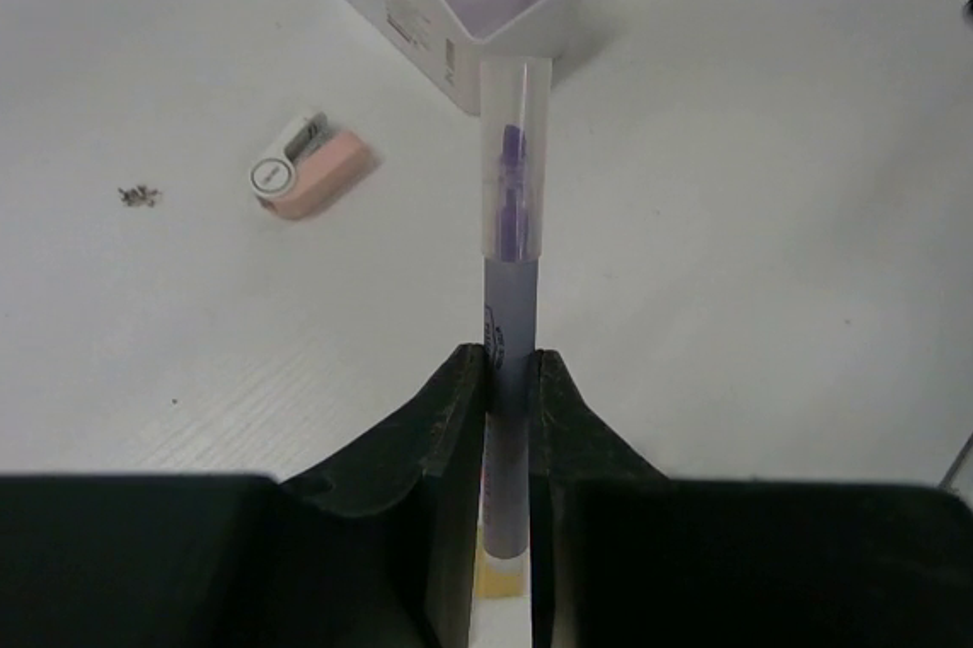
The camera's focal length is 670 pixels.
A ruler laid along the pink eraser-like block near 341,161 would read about 6.3 centimeters.
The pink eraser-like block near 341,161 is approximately 2.8 centimeters in width.
